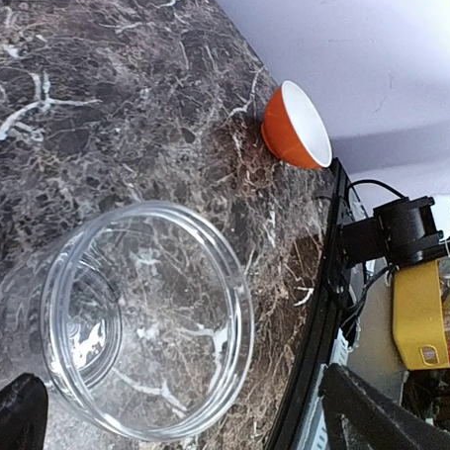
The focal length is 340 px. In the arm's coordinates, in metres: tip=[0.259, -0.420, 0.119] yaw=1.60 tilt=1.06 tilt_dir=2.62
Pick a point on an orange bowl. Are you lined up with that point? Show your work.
Orange bowl: pixel (292, 129)
Spot straight below the gripper: (53, 373)
Gap right in the picture ~ 0.208 m
Gap up in the picture ~ 0.236 m
Picture right, in the arm's axes = (cos(yaw), sin(yaw)) = (cos(1.60), sin(1.60)) = (-0.029, 1.000)
Picture up, in the arm's axes = (-sin(yaw), cos(yaw)) = (-1.000, -0.029)
Move = gap right * picture right + gap up * picture up = 0.208 * (-0.029, 1.000) + 0.236 * (-1.000, -0.029) = (-0.242, 0.201) m
Target = tip + move = (0.259, -0.420) + (-0.242, 0.201) = (0.017, -0.219) m
Length of the move = sqrt((-0.242)**2 + 0.201**2) = 0.315 m
Lined up (within 0.02 m)? 0.315 >= 0.02, so no
